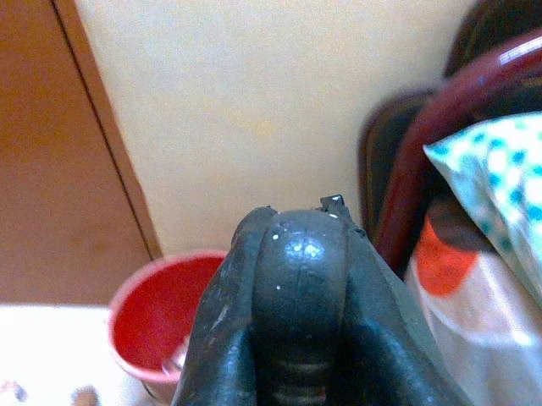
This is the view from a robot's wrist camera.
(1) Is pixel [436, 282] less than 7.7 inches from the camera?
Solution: no
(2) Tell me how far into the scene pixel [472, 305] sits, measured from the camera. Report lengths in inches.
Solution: 14.6 inches
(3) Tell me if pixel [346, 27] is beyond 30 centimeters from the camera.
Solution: yes
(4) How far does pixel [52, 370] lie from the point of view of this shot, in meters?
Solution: 0.868 meters
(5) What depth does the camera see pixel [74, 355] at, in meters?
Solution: 0.895 meters
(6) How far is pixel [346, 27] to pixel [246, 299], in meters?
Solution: 0.505 meters
